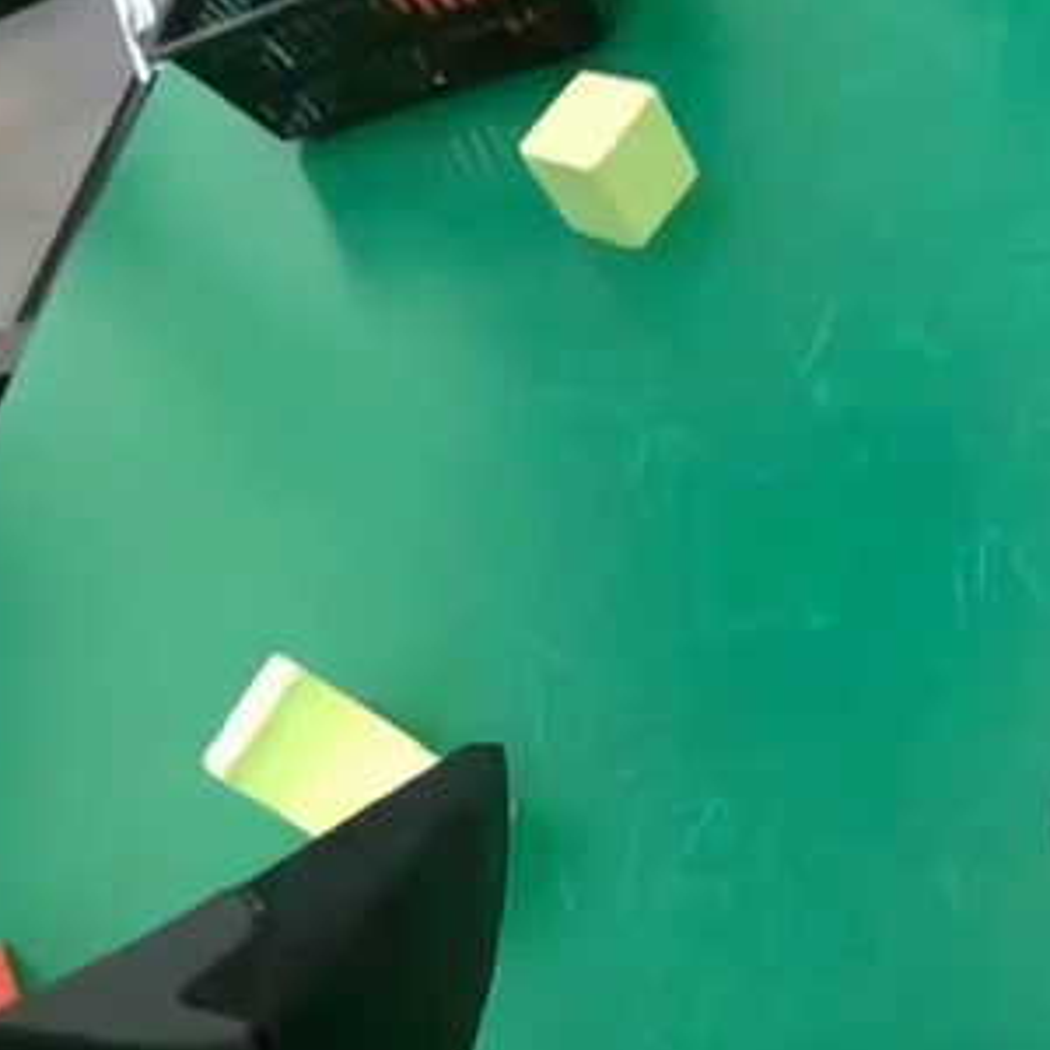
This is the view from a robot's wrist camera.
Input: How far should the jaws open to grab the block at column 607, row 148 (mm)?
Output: 40
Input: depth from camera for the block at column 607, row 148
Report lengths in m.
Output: 0.282
